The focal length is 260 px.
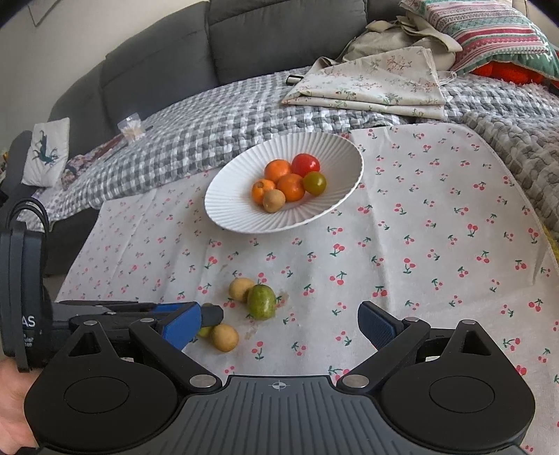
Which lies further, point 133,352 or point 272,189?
point 272,189

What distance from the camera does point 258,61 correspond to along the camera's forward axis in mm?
746

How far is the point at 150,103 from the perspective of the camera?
2.903 ft

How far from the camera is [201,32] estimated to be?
73.8 centimetres

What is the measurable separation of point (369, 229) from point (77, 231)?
0.821 metres

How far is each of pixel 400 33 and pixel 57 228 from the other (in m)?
1.217

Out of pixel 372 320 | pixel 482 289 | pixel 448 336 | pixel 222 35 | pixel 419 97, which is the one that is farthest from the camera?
pixel 222 35

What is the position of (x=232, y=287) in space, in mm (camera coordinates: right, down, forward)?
(-49, 47, 264)

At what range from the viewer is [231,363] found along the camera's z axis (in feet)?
0.741

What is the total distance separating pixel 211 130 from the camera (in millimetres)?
483

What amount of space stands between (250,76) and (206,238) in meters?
0.726

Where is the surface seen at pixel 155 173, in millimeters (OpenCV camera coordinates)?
(-268, -147, 505)

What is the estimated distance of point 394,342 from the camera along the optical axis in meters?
0.072

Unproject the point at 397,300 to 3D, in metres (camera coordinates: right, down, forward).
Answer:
(0.106, 0.053, 0.217)

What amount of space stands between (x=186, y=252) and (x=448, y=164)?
0.383 metres

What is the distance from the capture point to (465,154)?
0.281 m

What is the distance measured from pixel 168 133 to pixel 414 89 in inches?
21.35

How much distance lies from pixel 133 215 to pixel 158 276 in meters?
0.220

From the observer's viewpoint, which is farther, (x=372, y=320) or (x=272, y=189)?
(x=272, y=189)

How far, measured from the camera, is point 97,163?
747mm

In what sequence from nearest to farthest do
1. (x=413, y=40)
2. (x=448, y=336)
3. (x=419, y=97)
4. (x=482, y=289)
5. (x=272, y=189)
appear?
1. (x=448, y=336)
2. (x=482, y=289)
3. (x=272, y=189)
4. (x=419, y=97)
5. (x=413, y=40)

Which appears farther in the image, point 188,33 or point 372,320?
point 188,33

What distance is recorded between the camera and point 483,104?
33.4 cm
